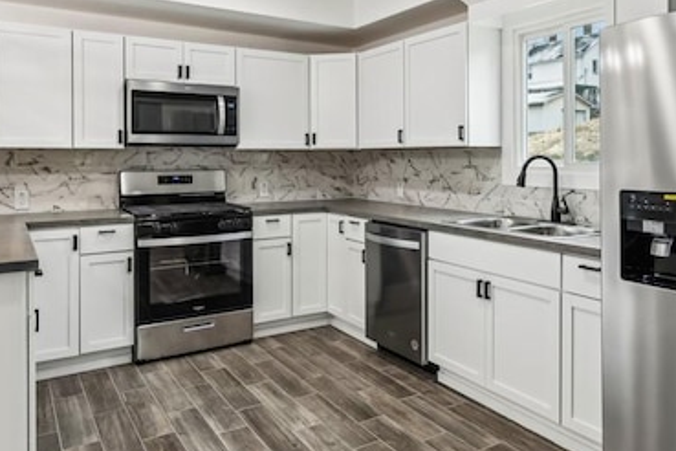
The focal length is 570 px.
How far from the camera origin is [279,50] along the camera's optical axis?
4841mm

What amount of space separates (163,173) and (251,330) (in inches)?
51.3

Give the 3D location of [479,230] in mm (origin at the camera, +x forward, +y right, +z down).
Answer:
(2934, 736, 17)

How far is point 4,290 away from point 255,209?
2.15 metres

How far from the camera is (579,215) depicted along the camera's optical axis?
10.3 ft

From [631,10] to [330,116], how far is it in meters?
2.57

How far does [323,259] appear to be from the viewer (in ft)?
14.5

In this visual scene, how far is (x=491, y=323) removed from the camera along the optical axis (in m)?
2.93

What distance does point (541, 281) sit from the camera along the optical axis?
260 centimetres

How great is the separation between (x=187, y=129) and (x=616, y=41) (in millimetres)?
2865

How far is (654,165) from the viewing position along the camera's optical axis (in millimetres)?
1873

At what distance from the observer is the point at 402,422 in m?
2.91

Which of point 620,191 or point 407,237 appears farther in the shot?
point 407,237

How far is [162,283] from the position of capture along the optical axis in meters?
3.77

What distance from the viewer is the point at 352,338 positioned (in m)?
4.23

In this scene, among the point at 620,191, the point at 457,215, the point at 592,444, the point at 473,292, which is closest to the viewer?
the point at 620,191

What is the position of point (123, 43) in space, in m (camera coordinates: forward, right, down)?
(3.81, -1.43, -1.23)

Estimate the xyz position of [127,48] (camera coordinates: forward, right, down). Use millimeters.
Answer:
(3824, -1406, -1196)

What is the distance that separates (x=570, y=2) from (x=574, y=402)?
84.5 inches

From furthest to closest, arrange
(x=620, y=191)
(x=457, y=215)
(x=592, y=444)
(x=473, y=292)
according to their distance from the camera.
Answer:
1. (x=457, y=215)
2. (x=473, y=292)
3. (x=592, y=444)
4. (x=620, y=191)

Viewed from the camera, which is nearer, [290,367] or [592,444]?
[592,444]

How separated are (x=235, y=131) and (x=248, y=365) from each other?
1611 mm
